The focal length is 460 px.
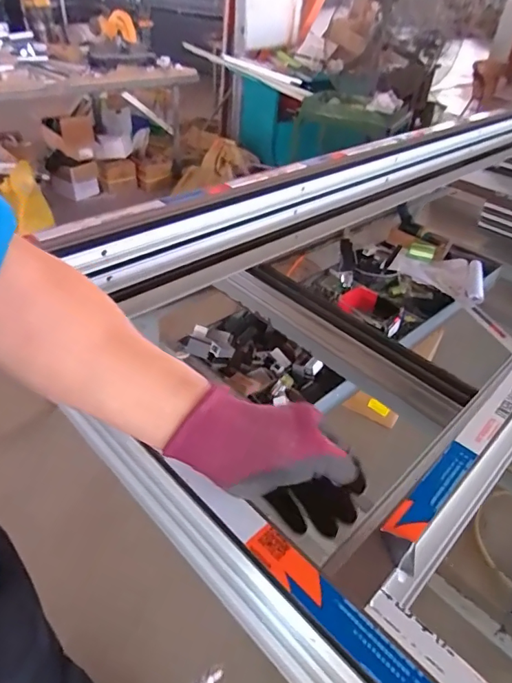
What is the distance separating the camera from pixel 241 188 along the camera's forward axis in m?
0.93

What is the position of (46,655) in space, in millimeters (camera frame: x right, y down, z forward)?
(-300, 450, 654)

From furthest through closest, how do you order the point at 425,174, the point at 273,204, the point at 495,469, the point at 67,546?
the point at 425,174
the point at 67,546
the point at 273,204
the point at 495,469

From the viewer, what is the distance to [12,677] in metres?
0.56

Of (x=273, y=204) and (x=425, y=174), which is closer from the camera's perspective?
(x=273, y=204)

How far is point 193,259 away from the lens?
96.3 centimetres

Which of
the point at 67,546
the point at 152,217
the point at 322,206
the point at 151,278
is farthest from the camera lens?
the point at 67,546

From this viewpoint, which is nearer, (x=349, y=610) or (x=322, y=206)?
(x=349, y=610)

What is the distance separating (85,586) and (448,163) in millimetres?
1786

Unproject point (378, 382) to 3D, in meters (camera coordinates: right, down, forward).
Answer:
(0.238, 0.079, 0.884)

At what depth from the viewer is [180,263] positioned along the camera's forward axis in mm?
944

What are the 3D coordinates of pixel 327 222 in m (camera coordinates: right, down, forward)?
(0.192, -0.320, 1.233)

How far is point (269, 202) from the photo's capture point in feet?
3.29

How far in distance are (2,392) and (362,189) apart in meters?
1.23

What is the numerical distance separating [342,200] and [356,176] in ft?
0.23

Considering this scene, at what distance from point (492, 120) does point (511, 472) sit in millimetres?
1501

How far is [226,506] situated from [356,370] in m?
0.60

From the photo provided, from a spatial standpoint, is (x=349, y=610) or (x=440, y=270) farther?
(x=440, y=270)

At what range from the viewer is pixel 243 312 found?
1323 millimetres

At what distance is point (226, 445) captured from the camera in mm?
343

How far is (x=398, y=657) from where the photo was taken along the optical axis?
292 millimetres

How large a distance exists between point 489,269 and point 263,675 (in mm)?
1576

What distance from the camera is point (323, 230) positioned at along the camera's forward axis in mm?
1242
